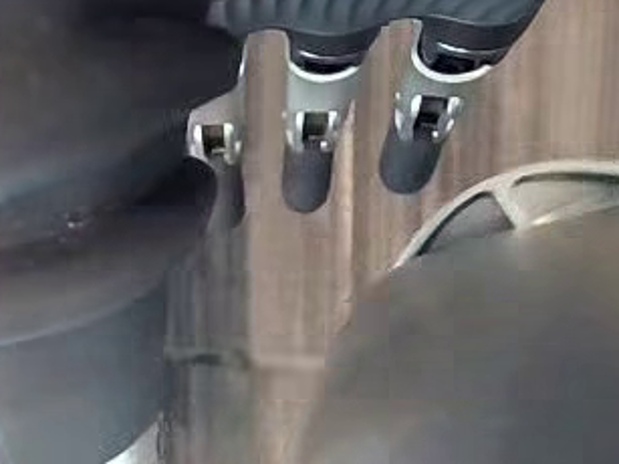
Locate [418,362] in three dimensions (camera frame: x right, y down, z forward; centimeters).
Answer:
(1.4, 1.7, 8.2)

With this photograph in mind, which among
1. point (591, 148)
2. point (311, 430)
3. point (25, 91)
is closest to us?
point (25, 91)

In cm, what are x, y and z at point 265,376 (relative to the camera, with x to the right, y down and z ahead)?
(-4.4, 14.2, 59.0)

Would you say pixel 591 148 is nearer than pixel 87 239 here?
No

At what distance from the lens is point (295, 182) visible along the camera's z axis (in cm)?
17.6

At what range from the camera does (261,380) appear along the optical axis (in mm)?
591

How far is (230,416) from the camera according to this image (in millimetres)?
598

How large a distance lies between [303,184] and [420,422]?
11.0cm

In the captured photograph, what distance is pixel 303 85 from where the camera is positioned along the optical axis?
0.15 m

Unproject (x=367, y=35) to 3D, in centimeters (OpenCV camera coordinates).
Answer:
(1.1, -3.8, 12.4)

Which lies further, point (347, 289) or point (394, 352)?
point (347, 289)

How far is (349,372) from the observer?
0.09 meters

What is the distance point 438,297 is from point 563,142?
19.36 inches

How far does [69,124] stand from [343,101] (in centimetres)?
11.4

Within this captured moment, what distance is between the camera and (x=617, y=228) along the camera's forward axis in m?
0.10

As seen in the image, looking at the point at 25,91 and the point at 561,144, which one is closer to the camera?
the point at 25,91

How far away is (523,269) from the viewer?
9.2 centimetres

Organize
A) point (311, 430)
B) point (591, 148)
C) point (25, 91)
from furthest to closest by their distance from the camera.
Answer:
point (591, 148) > point (311, 430) > point (25, 91)

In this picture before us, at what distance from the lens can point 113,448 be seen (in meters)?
0.07

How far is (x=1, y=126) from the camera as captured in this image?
49 millimetres

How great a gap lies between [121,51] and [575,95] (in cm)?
54.5

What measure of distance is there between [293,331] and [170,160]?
1.735 ft
